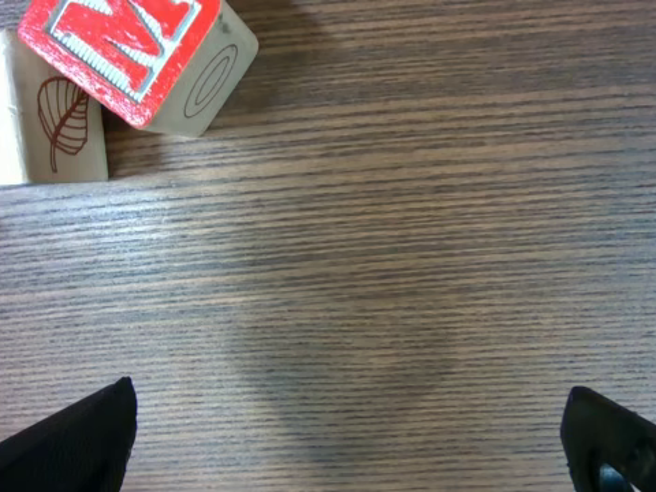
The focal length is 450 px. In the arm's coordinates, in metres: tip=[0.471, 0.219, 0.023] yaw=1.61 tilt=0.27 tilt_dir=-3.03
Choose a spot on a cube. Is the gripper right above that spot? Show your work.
Cube: pixel (8, 120)
Spot straight below the gripper: (351, 350)
Gap right in the image ≈ -0.068 m
Gap up in the image ≈ 0.060 m
Image right, in the arm's axes = (cos(yaw), sin(yaw)) = (cos(1.61), sin(1.61)) = (-0.039, 0.999)
Image up, in the arm's axes = (-sin(yaw), cos(yaw)) = (-0.999, -0.039)
Move = gap right × image right + gap up × image up = -0.068 × (-0.039, 0.999) + 0.060 × (-0.999, -0.039) = (-0.057, -0.070) m
Target = tip + move = (0.471, 0.219) + (-0.057, -0.070) = (0.414, 0.149) m
Length of the move = √((-0.057)² + (-0.070)²) = 0.090 m
Lined up (within 0.02 m)? 0.090 ≥ 0.02, so no
